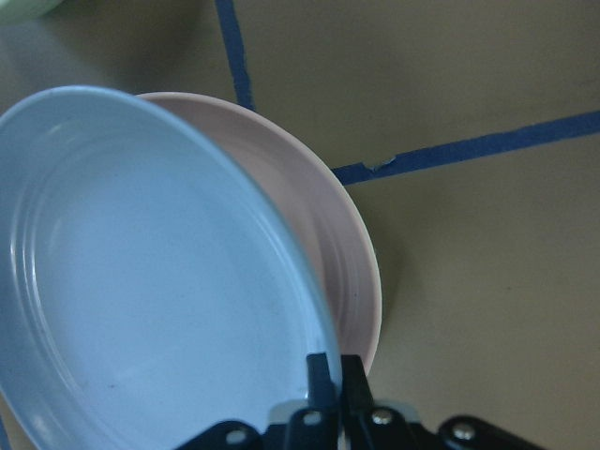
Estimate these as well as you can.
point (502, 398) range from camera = 22.5 centimeters
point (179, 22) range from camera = 23.0 centimeters
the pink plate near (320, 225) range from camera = 21.8 centimeters
